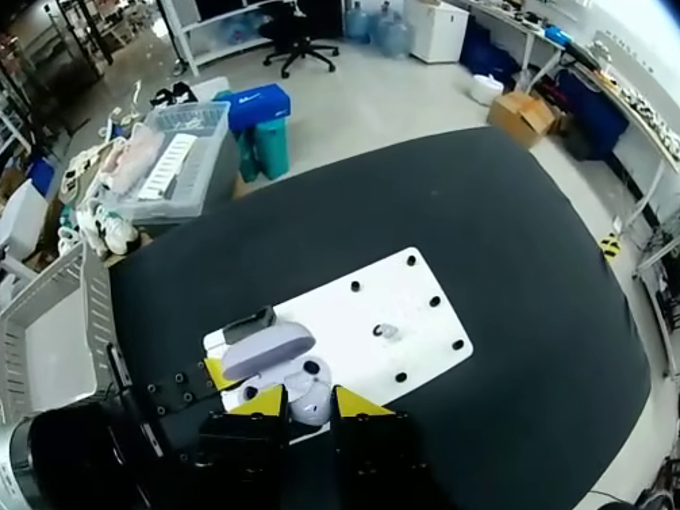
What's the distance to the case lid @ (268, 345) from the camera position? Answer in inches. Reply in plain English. Roughly 5 in from the viewpoint.
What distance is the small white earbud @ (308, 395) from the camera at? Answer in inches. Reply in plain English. Around 4 in.
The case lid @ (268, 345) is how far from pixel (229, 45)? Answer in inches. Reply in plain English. They're about 126 in apart.
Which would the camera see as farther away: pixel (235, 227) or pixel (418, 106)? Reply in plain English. It would be pixel (418, 106).
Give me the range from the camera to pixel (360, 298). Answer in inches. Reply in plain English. 13 in.
